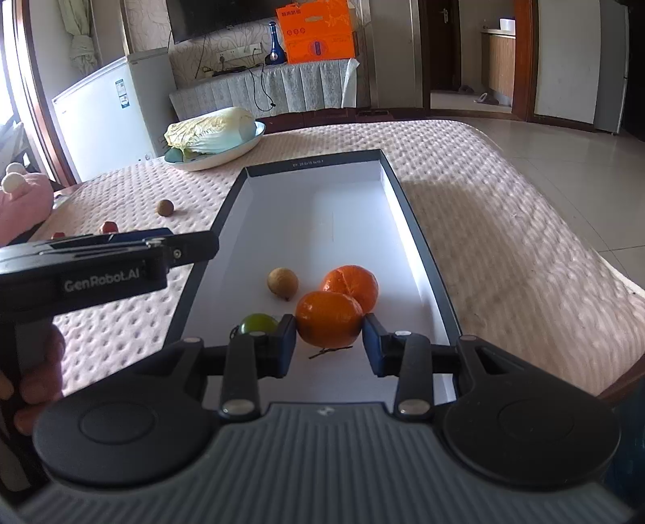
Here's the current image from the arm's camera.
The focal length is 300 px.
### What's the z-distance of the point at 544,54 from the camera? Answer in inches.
60.2 inches

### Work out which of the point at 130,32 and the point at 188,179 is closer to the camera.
the point at 188,179

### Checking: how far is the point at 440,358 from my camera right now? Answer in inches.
3.4 inches

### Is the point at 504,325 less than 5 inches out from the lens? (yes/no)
no

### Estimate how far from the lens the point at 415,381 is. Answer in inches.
2.6 inches

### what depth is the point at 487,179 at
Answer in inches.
13.5 inches

